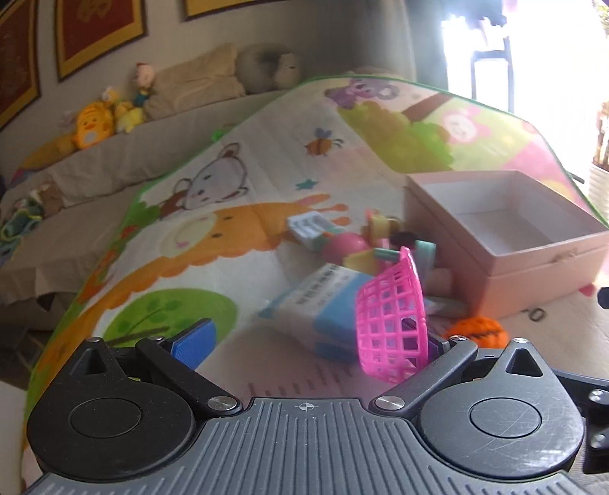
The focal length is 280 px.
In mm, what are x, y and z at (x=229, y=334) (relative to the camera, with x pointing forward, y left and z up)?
(239, 68, -73)

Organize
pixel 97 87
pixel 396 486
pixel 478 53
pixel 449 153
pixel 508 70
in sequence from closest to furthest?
pixel 396 486 < pixel 449 153 < pixel 97 87 < pixel 508 70 < pixel 478 53

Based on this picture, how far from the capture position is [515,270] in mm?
178

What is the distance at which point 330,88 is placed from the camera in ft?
2.010

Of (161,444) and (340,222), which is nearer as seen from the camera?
(161,444)

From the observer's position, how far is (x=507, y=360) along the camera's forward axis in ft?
0.228

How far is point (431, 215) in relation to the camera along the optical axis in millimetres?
275

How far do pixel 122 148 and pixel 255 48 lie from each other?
2.609 feet

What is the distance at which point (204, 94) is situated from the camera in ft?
3.494

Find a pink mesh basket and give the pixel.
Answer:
(392, 320)

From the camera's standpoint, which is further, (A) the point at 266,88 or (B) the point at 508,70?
(B) the point at 508,70

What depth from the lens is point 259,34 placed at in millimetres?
1085

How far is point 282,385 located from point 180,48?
1.564 m

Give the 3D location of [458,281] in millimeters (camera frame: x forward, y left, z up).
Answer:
(230, -137, -27)

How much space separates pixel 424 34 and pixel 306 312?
115.6cm

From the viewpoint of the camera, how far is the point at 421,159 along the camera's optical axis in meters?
0.495

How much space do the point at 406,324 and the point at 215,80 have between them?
1.322 meters

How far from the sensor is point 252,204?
509mm
